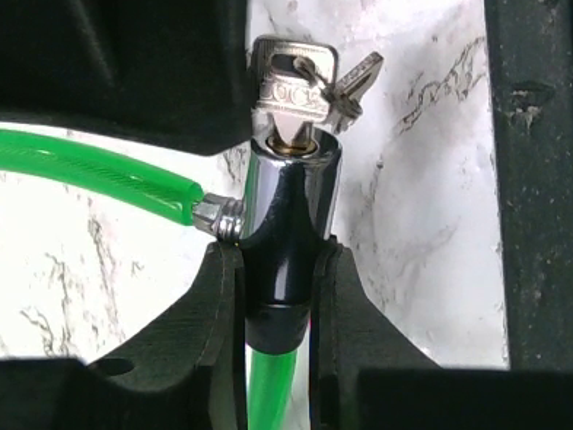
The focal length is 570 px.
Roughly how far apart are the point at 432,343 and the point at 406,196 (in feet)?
0.175

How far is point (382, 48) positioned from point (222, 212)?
0.101 m

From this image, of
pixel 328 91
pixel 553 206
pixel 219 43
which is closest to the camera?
pixel 219 43

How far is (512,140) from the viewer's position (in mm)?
191

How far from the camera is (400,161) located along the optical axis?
20.4 centimetres

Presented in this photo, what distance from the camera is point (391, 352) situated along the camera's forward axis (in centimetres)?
8.1

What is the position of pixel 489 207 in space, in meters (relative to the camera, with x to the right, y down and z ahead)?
(0.070, -0.003, 0.193)

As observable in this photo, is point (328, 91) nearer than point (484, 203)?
Yes

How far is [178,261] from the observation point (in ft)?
0.795

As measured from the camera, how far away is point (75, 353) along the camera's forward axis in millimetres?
266

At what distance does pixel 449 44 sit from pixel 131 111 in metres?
0.135

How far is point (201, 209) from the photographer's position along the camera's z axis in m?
0.141

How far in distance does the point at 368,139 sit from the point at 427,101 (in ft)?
0.083

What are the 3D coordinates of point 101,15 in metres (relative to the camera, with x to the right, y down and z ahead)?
(-0.026, -0.028, 0.079)

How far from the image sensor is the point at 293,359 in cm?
15.9

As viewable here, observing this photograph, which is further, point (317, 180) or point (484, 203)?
point (484, 203)

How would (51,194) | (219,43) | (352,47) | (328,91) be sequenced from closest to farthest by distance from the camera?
(219,43) → (328,91) → (352,47) → (51,194)

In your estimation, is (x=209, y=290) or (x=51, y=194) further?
(x=51, y=194)

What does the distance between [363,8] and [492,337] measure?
12.6cm

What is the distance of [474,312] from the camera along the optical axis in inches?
7.75

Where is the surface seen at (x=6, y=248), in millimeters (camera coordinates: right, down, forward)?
(-134, 16, 280)

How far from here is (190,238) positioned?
240 millimetres

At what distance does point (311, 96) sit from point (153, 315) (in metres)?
0.162
